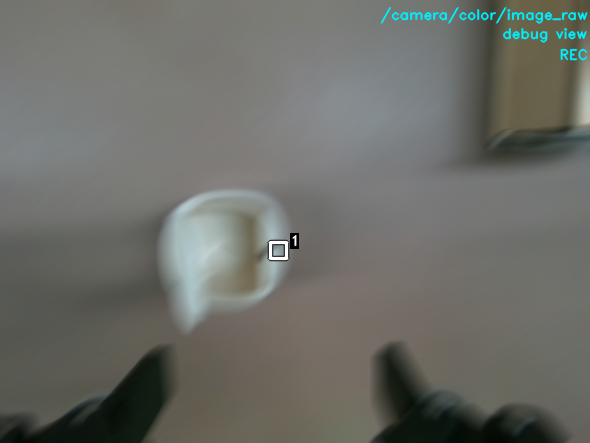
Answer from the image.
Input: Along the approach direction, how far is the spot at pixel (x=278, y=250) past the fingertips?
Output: 25.3 cm
